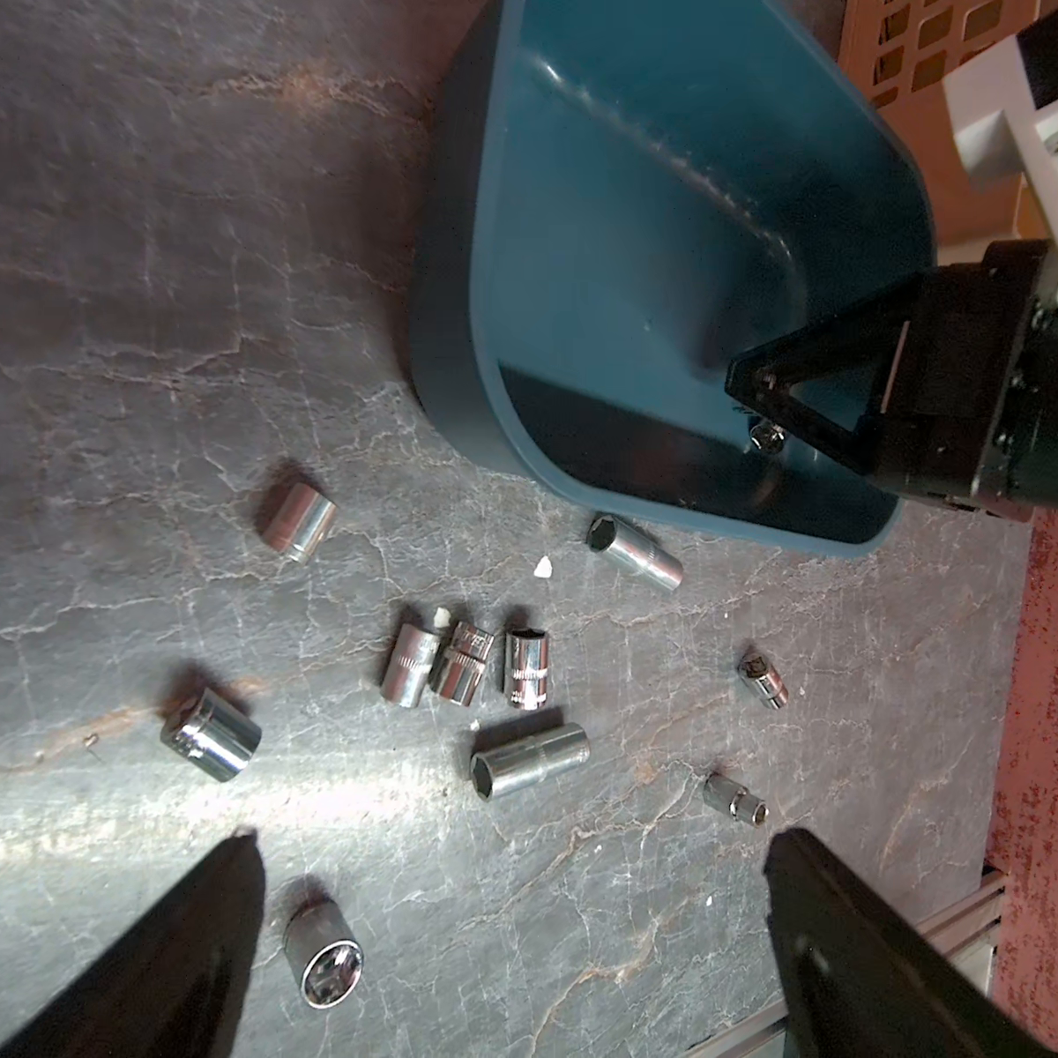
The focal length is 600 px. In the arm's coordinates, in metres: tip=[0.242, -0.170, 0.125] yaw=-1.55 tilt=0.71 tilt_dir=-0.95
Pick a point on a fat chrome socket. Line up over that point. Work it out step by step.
Fat chrome socket: pixel (524, 644)
Going straight down, the gripper lands at: (301, 667)
Gap right in the picture ≈ 0.077 m
Gap up in the picture ≈ -0.003 m
Picture right, in the arm's axes = (cos(yaw), sin(yaw)) = (cos(-1.55), sin(-1.55)) = (0.021, -1.000)
Picture up, in the arm's axes = (-sin(yaw), cos(yaw)) = (1.000, 0.021)
Move = gap right × picture right + gap up × picture up = 0.077 × (0.021, -1.000) + (-0.003) × (1.000, 0.021) = (-0.001, -0.077) m
Target = tip + move = (0.242, -0.170) + (-0.001, -0.077) = (0.241, -0.247) m
Length of the move = √((-0.001)² + (-0.077)²) = 0.077 m
Lined up to begin with (within 0.02 m)? 0.077 ≥ 0.02, so no
